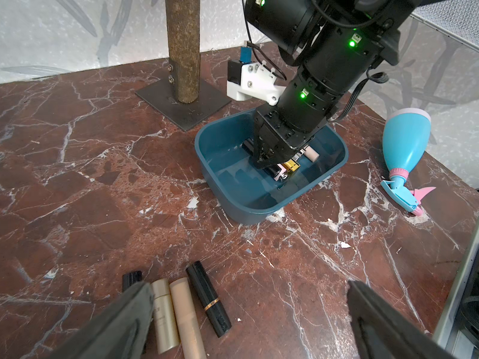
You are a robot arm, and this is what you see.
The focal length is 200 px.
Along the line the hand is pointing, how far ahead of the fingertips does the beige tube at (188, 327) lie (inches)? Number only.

2.4

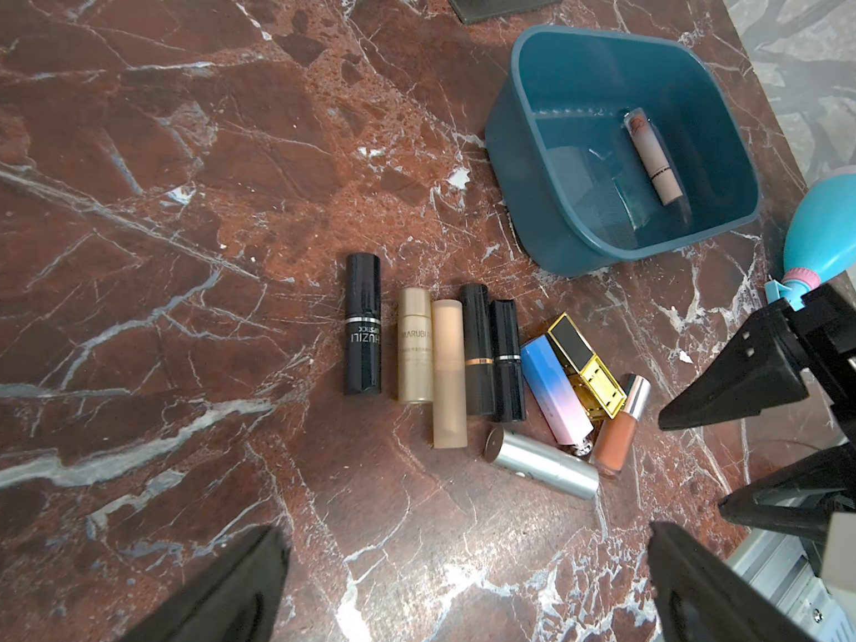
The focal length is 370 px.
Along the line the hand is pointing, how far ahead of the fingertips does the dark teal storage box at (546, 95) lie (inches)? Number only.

12.0

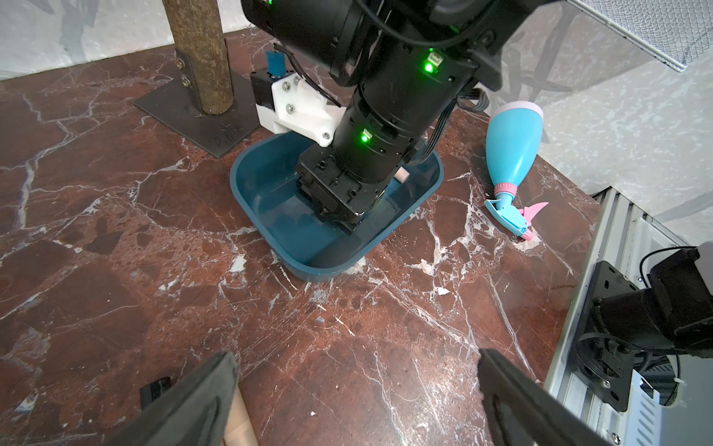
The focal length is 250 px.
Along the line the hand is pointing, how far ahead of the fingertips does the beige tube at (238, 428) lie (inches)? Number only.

1.8

